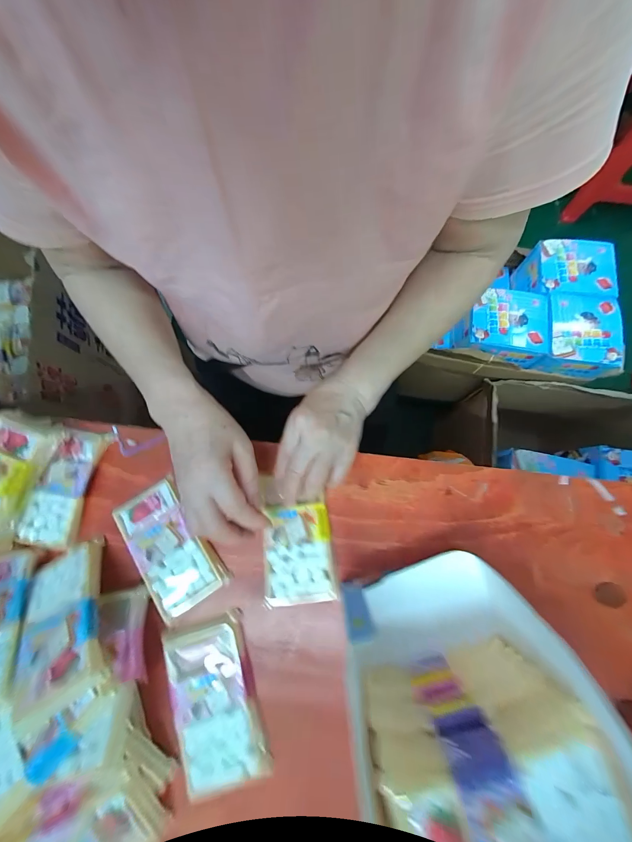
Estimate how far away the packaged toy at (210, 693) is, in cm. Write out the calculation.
Opposite edges: (196, 623), (232, 789)
Physical size ~ 16.2 cm
Apparent size = sqrt((232 - 196)**2 + (789 - 623)**2) = 170 px
Focal length ~ 300 px
Depth = focal length * physical size / apparent size = 300 * 16.2 / 170 = 28.6 cm
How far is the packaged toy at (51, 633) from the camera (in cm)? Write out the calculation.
Opposite edges: (100, 542), (16, 725)
Physical size ~ 19.1 cm
Apparent size = sqrt((100 - 16)**2 + (725 - 542)**2) = 201 px
Depth = focal length * physical size / apparent size = 300 * 19.1 / 201 = 28.5 cm
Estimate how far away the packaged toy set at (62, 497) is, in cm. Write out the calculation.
Opposite edges: (83, 430), (40, 548)
Physical size ~ 14.2 cm
Apparent size = sqrt((83 - 40)**2 + (548 - 430)**2) = 126 px
Depth = focal length * physical size / apparent size = 300 * 14.2 / 126 = 33.8 cm
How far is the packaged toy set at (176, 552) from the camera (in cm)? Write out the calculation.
Opposite edges: (134, 497), (200, 603)
Physical size ~ 13.4 cm
Apparent size = sqrt((200 - 134)**2 + (603 - 497)**2) = 125 px
Depth = focal length * physical size / apparent size = 300 * 13.4 / 125 = 32.2 cm
